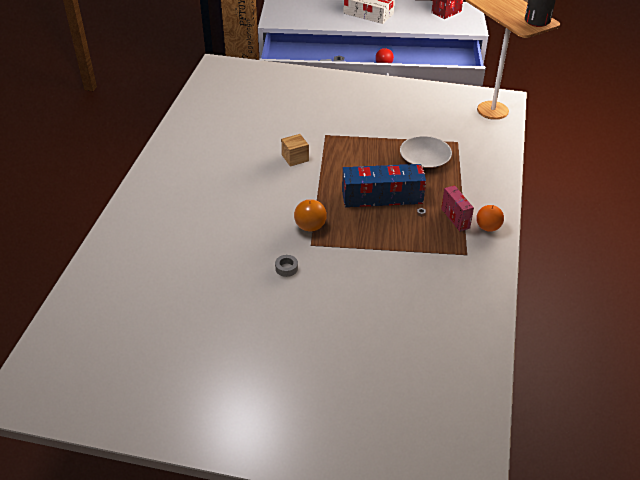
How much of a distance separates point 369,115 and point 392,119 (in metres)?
0.068

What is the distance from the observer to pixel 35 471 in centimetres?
205.2

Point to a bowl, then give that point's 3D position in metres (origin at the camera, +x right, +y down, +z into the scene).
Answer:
(426, 151), at (0.287, -0.238, 2.076)

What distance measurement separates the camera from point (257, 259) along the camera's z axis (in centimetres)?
177.9

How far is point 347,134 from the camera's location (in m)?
2.141

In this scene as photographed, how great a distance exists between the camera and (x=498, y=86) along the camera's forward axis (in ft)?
7.105

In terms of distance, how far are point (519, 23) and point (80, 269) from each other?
123.9 centimetres

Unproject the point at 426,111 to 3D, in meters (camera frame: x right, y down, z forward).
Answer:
(0.308, -0.371, 2.226)

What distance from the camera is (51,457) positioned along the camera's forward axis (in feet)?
6.834

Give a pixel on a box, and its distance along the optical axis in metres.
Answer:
[457,208], 1.827 metres

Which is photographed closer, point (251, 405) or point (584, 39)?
point (251, 405)

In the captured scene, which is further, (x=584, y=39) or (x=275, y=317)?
(x=584, y=39)

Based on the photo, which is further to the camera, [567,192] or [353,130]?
[567,192]

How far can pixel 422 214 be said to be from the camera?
1.884 meters

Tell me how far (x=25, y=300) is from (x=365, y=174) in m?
1.279

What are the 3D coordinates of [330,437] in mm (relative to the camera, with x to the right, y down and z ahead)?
(20, 368, 1436)

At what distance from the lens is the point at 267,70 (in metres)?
2.386

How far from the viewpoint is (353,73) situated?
93.55 inches

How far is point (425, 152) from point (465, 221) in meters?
0.314
